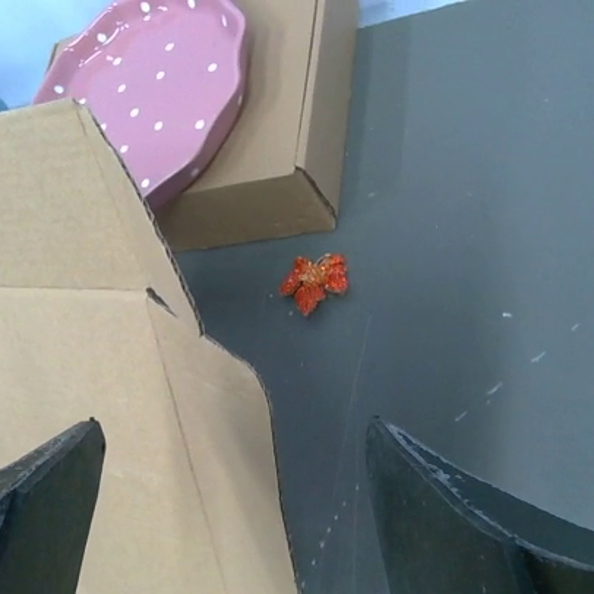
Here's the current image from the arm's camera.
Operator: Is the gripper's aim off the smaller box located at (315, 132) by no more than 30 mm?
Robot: no
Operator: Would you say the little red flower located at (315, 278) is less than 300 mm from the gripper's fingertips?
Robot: yes
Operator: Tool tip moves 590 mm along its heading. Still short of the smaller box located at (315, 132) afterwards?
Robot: no
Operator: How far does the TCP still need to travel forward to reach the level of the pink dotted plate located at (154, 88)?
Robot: That'd be 0.321 m.
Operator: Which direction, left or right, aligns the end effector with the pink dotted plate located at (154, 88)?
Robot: Going by the photo, left.
